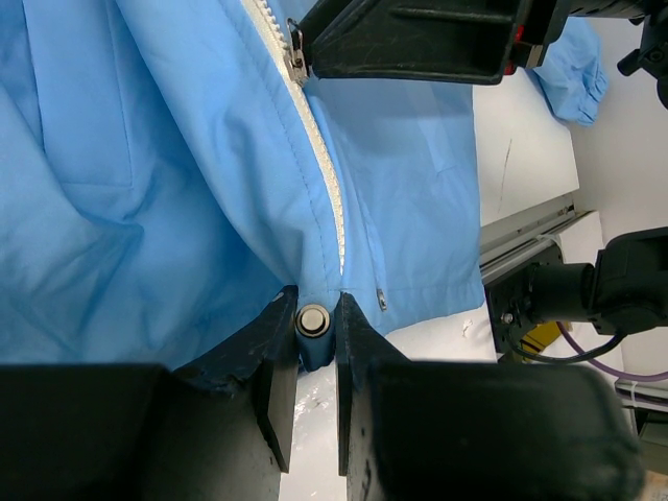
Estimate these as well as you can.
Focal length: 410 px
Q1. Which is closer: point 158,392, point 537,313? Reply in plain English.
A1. Looks like point 158,392.

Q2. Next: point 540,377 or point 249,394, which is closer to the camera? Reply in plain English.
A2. The nearer one is point 540,377.

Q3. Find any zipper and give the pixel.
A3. 318,157

